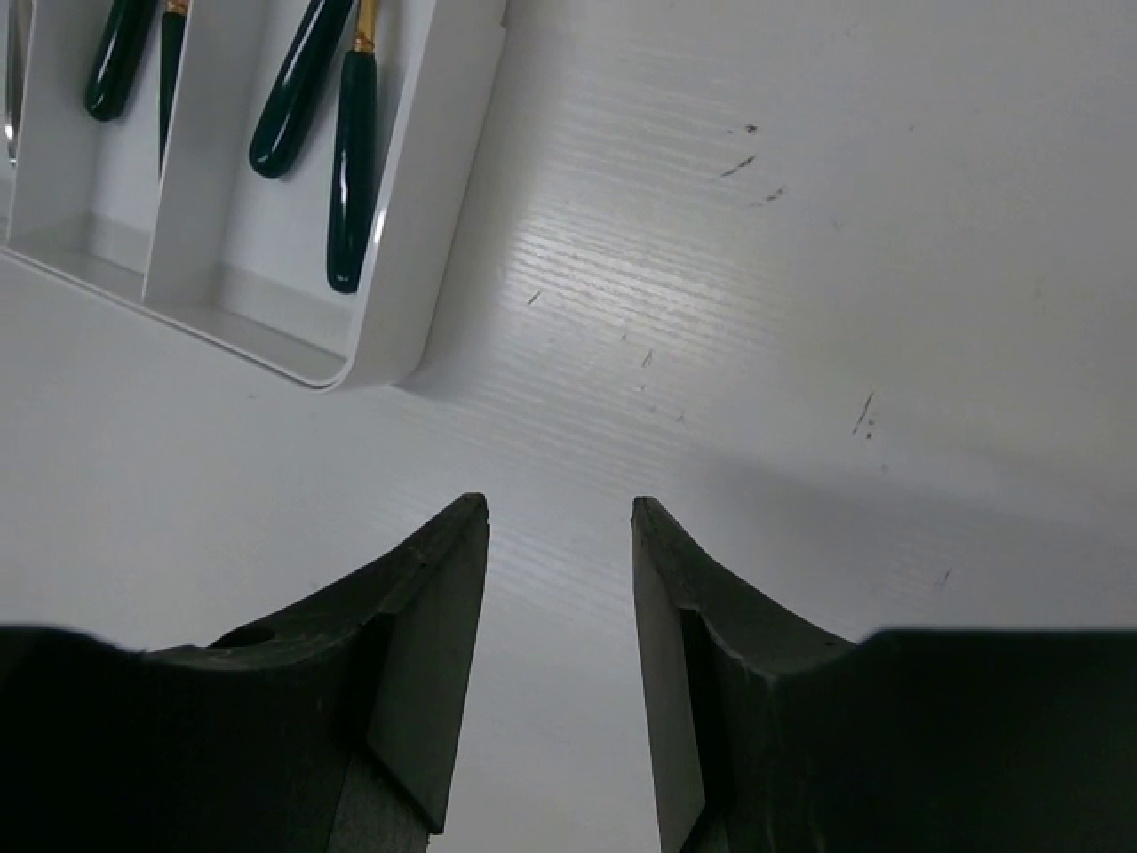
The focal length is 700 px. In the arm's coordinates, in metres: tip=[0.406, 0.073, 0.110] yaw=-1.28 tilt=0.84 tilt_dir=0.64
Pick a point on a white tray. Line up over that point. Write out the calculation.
White tray: at (210, 247)
Spot straight below the gripper: (669, 453)
Gap right in the image ≈ -0.193 m
Gap up in the image ≈ 0.078 m
Image right, in the arm's axes = (cos(yaw), sin(yaw)) = (cos(-1.28), sin(-1.28)) = (0.287, -0.958)
Image up, in the arm's axes = (-sin(yaw), cos(yaw)) = (0.958, 0.287)
Move = gap right × image right + gap up × image up = -0.193 × (0.287, -0.958) + 0.078 × (0.958, 0.287) = (0.019, 0.207) m
Goal = tip + move = (0.406, 0.073) + (0.019, 0.207) = (0.425, 0.280) m
Length of the move = √(0.019² + 0.207²) = 0.208 m
Lined up to begin with (within 0.02 m)? 0.208 ≥ 0.02, so no
